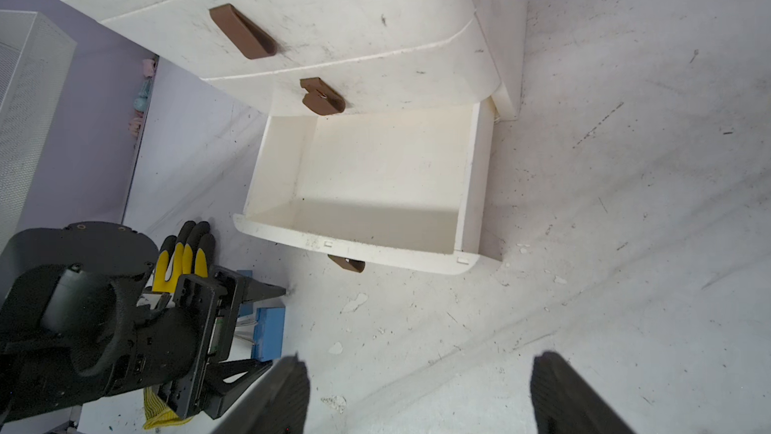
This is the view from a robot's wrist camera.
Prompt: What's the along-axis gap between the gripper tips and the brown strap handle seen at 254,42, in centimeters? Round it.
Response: 15

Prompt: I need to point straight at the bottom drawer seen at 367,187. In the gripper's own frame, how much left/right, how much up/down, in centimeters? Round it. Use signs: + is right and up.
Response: [-6, -9]

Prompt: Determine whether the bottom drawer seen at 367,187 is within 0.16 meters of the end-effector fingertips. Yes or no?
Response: no

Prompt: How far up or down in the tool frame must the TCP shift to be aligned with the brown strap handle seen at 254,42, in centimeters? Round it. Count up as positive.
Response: 7

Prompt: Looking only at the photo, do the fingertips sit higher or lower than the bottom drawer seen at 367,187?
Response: lower

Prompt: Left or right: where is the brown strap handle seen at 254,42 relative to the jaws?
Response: left

